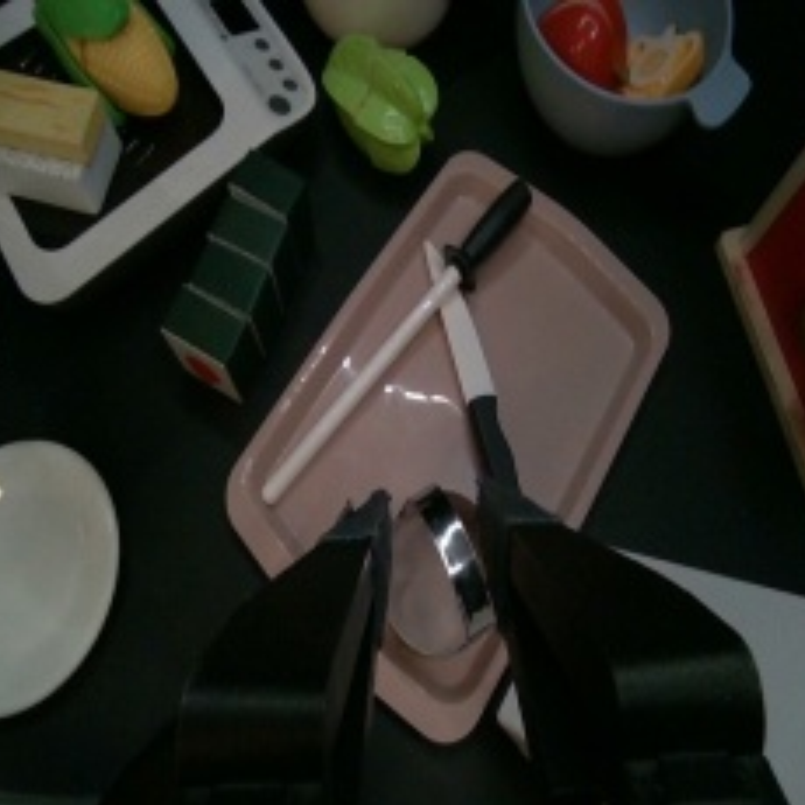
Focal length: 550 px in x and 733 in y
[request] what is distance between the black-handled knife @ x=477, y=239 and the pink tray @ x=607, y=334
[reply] 8.4 centimeters
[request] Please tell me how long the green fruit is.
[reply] 6.9 centimeters
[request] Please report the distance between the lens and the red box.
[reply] 28.4 centimeters
